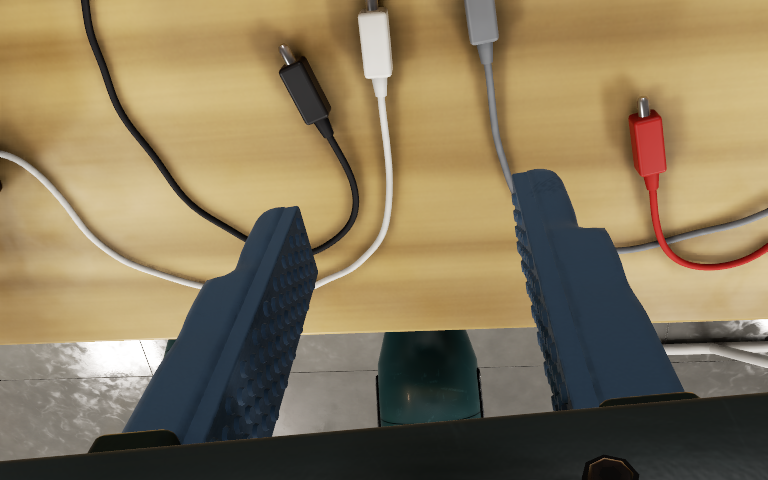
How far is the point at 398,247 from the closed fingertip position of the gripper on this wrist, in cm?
20.4

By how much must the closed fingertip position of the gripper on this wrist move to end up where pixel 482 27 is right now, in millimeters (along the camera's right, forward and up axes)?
(38, 128, 91)

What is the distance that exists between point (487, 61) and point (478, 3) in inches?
1.06

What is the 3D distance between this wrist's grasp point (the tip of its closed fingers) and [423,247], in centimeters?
20.4

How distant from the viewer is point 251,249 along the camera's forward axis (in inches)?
5.32

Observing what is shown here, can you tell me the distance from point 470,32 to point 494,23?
0.44 inches

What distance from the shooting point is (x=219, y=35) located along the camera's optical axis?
0.993ft

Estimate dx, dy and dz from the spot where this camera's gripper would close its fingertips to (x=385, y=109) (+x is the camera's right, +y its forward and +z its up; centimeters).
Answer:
(-0.5, 15.7, 6.1)

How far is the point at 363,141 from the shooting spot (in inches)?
12.81

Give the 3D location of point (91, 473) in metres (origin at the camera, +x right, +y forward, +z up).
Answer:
(-0.032, 0.069, -0.026)

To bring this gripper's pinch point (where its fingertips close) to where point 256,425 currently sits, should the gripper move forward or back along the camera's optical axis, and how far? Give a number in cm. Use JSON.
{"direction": "back", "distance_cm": 4.6}

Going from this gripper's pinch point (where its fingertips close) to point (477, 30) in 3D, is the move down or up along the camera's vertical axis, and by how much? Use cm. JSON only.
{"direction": "up", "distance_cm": 9.0}

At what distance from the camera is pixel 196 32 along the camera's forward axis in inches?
11.92

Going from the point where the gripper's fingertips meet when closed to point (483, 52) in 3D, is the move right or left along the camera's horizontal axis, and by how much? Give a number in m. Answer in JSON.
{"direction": "right", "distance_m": 0.039}

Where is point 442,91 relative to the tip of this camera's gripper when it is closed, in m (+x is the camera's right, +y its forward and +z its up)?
(0.023, 0.157, 0.069)

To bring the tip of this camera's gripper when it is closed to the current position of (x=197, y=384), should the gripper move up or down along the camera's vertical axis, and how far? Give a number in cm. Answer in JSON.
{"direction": "down", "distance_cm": 2.6}

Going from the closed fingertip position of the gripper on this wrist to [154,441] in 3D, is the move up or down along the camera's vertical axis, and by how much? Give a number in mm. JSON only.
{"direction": "down", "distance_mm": 31}

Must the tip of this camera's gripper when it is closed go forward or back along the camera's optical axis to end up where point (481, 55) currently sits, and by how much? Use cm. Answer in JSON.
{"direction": "forward", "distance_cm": 13.8}

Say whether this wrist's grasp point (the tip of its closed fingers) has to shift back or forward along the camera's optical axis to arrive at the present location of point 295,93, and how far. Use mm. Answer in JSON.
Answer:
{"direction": "forward", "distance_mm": 149}

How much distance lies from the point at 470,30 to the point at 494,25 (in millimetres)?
11
